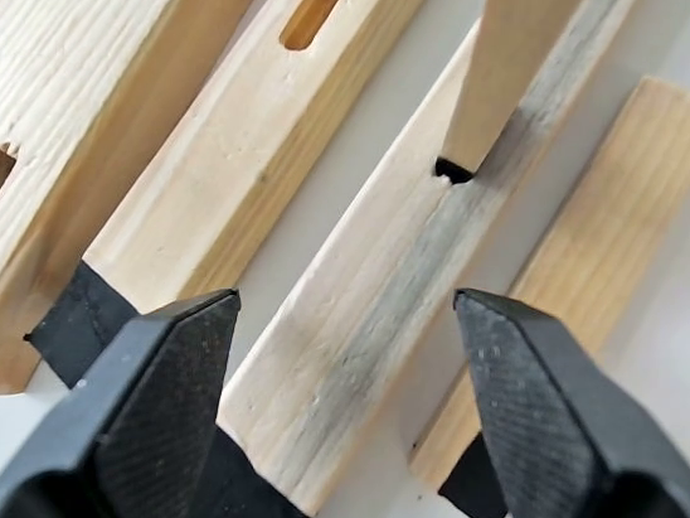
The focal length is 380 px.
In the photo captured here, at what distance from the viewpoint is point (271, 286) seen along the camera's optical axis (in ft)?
0.411

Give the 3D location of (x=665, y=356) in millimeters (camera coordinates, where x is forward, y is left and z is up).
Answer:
(99, -87, -26)

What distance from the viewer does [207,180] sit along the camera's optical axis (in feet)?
0.374

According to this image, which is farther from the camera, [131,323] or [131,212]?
[131,212]

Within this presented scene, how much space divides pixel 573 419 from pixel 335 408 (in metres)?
0.058

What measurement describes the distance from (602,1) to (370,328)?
0.370 ft

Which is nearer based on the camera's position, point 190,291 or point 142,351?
point 142,351

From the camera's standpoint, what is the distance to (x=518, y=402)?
6.6 centimetres

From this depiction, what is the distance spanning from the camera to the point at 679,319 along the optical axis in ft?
0.331

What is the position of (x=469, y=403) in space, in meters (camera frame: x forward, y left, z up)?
(0.100, -0.034, -0.039)

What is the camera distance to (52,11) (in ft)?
0.428

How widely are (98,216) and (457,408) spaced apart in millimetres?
126

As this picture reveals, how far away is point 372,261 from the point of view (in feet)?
0.337

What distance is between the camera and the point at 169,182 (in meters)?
0.116

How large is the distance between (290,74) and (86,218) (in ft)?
0.255

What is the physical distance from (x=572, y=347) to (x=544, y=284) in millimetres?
43

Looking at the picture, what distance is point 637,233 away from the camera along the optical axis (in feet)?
0.330

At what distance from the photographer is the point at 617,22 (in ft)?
0.347

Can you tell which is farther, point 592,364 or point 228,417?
point 228,417

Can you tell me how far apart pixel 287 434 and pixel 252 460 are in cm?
1.1

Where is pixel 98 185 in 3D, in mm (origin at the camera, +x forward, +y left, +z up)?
(126, 77, 23)
